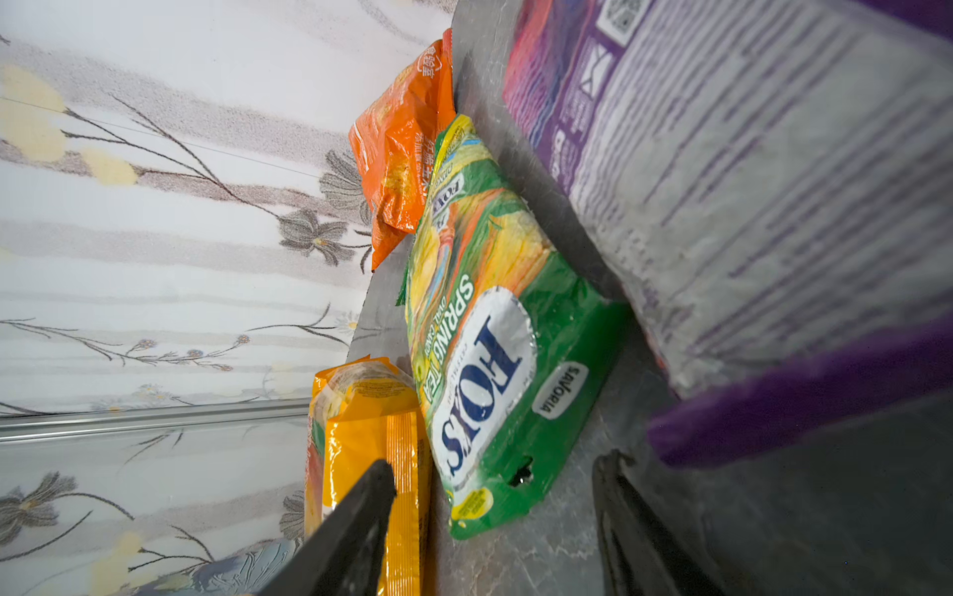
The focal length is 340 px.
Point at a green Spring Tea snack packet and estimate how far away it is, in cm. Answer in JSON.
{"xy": [514, 334], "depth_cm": 10.7}
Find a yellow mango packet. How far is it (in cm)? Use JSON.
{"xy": [365, 410], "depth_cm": 20.5}
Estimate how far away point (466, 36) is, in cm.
23.6
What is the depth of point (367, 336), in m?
0.463
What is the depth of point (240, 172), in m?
0.371
